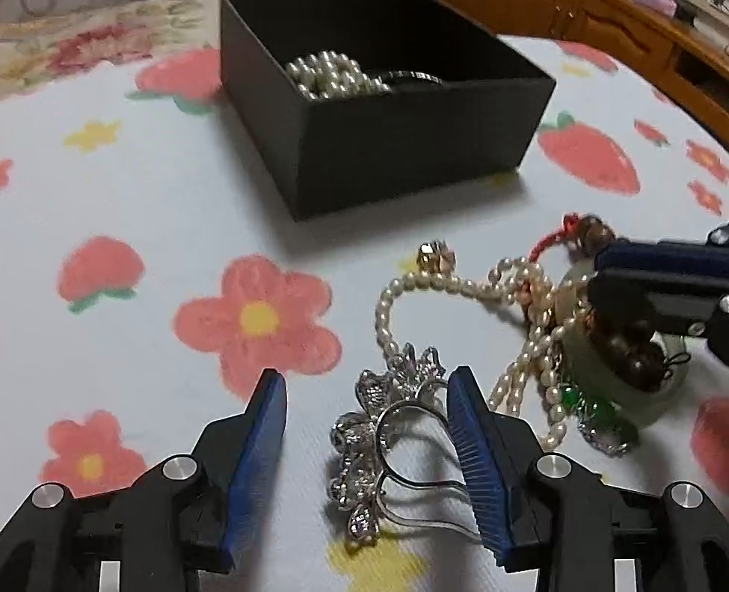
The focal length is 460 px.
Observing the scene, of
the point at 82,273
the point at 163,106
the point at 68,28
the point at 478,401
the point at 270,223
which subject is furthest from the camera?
the point at 68,28

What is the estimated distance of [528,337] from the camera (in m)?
0.169

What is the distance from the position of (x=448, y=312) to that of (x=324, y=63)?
6.28 inches

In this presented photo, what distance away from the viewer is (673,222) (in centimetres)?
23.6

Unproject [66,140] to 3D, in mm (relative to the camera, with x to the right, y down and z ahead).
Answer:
(-159, -80, 197)

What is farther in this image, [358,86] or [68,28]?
[68,28]

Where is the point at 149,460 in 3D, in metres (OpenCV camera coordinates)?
(-0.064, 0.050, 0.121)

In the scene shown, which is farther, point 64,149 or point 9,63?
point 9,63

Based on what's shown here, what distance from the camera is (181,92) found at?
0.766ft

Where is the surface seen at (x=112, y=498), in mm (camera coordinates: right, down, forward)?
(-48, 40, 73)

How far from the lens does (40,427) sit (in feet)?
0.385

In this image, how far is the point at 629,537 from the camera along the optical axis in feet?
0.208

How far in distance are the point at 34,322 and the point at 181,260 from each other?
63 mm

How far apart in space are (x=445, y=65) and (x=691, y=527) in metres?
0.263

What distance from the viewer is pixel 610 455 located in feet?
0.468

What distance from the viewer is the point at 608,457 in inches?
5.60

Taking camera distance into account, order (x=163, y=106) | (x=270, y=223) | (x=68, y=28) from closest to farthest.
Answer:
1. (x=270, y=223)
2. (x=163, y=106)
3. (x=68, y=28)

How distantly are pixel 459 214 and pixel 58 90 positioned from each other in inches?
10.07

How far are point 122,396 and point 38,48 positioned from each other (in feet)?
3.812

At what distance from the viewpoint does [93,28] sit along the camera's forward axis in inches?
34.04

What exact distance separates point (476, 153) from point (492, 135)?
0.011 m

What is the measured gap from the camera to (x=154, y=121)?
213 mm
